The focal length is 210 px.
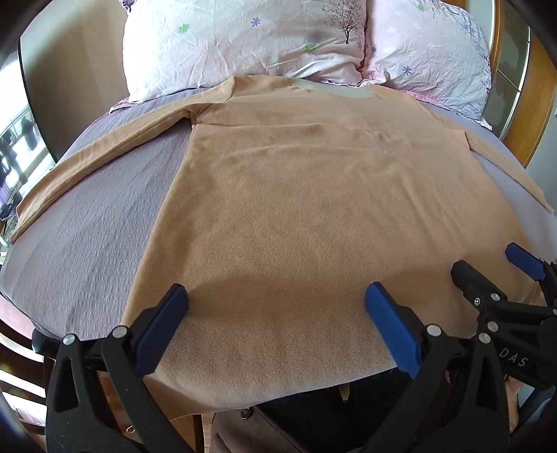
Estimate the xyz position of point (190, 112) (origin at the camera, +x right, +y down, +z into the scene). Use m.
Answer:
(-0.107, -0.141, 0.220)

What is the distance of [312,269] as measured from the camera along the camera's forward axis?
12.2 centimetres

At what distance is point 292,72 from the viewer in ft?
1.13

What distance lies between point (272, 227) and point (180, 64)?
387 mm

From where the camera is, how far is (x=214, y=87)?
12.58 inches

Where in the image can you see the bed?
[87,223]

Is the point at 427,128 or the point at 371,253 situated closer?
the point at 371,253

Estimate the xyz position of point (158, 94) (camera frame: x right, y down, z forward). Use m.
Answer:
(-0.252, -0.279, 0.338)

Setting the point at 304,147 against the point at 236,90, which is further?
the point at 236,90

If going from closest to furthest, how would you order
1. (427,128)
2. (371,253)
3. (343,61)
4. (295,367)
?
(295,367) → (371,253) → (427,128) → (343,61)

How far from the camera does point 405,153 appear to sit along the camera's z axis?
20.3 centimetres

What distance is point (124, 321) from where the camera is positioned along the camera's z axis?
9.5 cm

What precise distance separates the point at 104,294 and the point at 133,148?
0.19 metres

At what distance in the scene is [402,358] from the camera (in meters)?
0.06

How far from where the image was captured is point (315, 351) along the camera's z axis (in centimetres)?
9.4

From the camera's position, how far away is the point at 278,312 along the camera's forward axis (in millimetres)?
107

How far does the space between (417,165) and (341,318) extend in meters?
0.19

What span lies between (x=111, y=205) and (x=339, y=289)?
207mm
